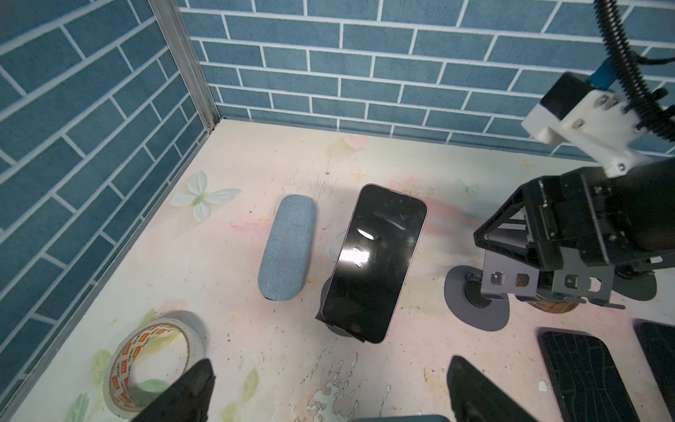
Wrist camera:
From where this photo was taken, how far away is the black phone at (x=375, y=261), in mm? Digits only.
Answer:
245
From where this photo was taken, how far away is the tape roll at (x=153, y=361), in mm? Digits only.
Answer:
282
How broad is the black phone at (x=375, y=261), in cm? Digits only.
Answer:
7.1
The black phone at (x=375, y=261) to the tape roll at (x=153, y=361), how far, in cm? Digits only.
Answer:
28.4
